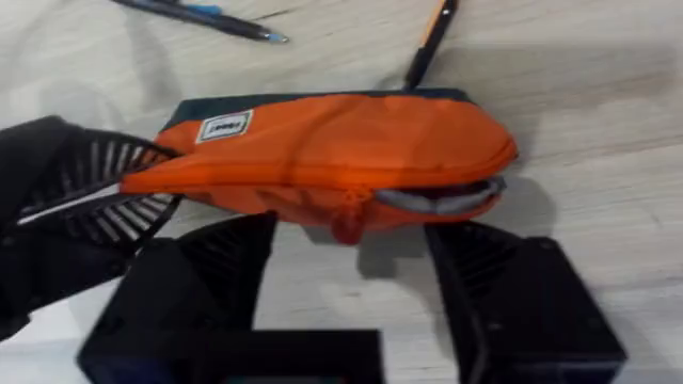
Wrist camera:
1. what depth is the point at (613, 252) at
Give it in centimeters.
Somewhere near 25.3 centimeters.
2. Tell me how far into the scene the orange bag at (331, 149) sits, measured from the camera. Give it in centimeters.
The depth is 21.1 centimeters.
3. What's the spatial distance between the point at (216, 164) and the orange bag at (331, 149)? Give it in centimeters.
They're about 6.2 centimeters apart.
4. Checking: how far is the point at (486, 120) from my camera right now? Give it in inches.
Roughly 8.6 inches from the viewpoint.
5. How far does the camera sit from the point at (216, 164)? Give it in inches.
About 8.2 inches from the camera.
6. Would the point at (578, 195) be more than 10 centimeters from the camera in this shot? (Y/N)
Y
